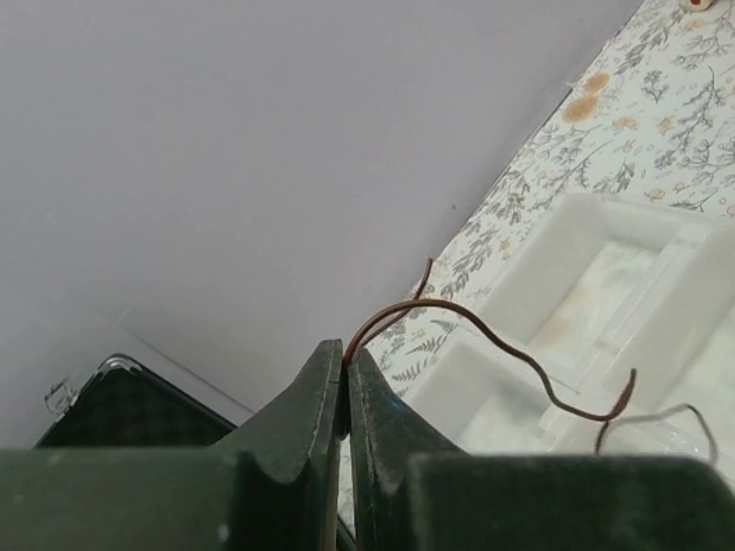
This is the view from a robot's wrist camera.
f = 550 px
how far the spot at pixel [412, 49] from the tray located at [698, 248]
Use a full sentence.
Taking depth into account, the spot at pixel [412, 49] and the tray located at [698, 248] are 34.4cm apart.

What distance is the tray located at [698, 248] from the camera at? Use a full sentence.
The camera depth at the tray located at [698, 248] is 36.2cm.

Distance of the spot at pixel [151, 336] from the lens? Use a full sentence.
The range from the camera to the spot at pixel [151, 336] is 52.2cm.

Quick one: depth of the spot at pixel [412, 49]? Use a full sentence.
The spot at pixel [412, 49] has a depth from the camera of 56.9cm.

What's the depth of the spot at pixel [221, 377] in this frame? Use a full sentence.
The spot at pixel [221, 377] appears at a camera distance of 57.0cm.

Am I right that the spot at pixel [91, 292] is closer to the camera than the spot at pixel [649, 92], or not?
yes

